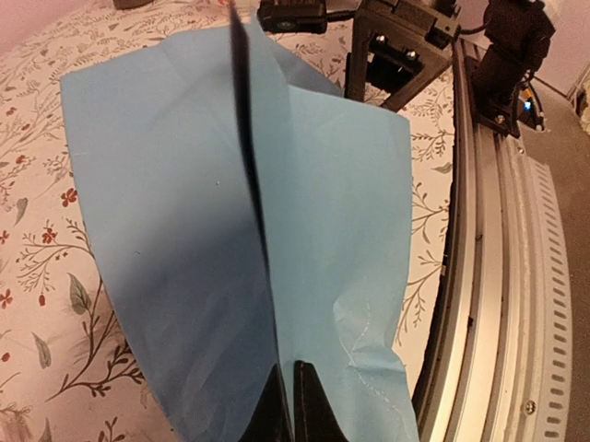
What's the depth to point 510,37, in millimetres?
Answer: Approx. 265 mm.
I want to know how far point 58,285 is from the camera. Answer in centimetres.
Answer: Approx. 16.4 cm.
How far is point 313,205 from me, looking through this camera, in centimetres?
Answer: Approx. 13.7 cm.
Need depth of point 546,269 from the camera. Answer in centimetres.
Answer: Approx. 21.1 cm.
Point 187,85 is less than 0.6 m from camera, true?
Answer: Yes.
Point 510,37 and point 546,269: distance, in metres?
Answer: Approx. 0.264 m.
